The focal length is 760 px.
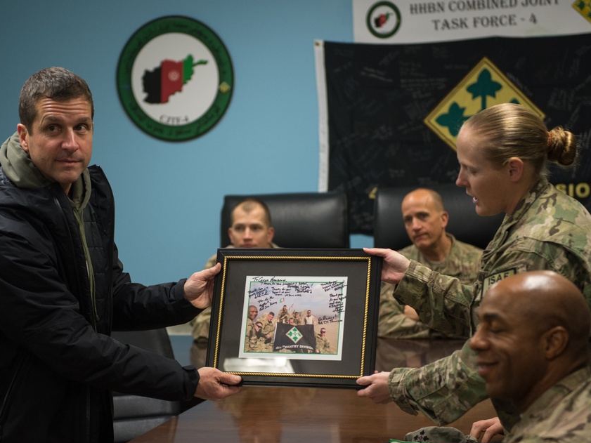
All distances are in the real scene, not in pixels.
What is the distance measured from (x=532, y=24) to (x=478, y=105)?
61 centimetres

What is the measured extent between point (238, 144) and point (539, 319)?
423 centimetres

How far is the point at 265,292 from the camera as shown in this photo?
6.73 feet

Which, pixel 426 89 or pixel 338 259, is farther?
pixel 426 89

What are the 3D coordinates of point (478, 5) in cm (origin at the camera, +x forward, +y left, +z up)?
(494, -118, 140)

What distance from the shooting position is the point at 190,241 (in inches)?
210

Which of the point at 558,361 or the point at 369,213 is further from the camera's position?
the point at 369,213

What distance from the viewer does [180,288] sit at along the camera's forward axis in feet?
7.19

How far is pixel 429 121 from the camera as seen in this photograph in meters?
5.01

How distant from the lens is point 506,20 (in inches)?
194

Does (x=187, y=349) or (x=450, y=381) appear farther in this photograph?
(x=187, y=349)

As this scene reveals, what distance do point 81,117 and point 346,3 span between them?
11.7 ft

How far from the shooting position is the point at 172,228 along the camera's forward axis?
17.6ft

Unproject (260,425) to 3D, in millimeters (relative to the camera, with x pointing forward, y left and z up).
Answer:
(1964, 91, -529)

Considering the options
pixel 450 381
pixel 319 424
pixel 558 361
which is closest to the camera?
pixel 558 361

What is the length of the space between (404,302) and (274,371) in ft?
1.27

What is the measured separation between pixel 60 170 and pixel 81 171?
65 mm

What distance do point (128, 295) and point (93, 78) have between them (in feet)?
11.6

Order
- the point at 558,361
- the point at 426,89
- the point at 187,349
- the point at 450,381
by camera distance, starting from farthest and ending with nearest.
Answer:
the point at 426,89 → the point at 187,349 → the point at 450,381 → the point at 558,361

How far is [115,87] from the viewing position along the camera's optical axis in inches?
210

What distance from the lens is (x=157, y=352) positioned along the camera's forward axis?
2.62 meters

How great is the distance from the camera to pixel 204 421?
2.03 meters

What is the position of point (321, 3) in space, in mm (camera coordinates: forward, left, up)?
(5097, -174, 1465)
